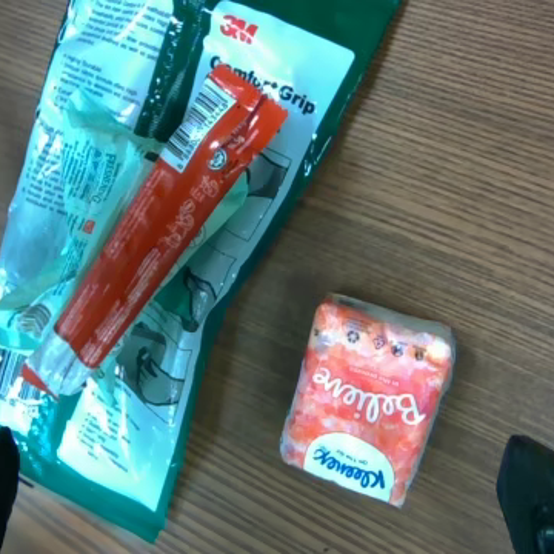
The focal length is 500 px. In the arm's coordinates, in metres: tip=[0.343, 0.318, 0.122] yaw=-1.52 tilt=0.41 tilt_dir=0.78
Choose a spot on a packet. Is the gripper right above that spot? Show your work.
Packet: at (377, 363)
Spot straight below the gripper: (334, 333)
Error right in the picture: about 0.017 m
Error up in the picture: about -0.011 m
Picture right, in the arm's axes = (cos(yaw), sin(yaw)) = (cos(-1.52), sin(-1.52)) = (0.051, -0.999)
Picture up, in the arm's axes = (-sin(yaw), cos(yaw)) = (0.999, 0.051)
Move = error right * picture right + error up * picture up = 0.017 * (0.051, -0.999) + (-0.011) * (0.999, 0.051) = (-0.010, -0.018) m
Goal = tip + move = (0.343, 0.318) + (-0.010, -0.018) = (0.333, 0.300) m
Distance to move = sqrt((-0.010)^2 + (-0.018)^2) = 0.021 m
Lined up (within 0.02 m)? 0.021 >= 0.02, so no
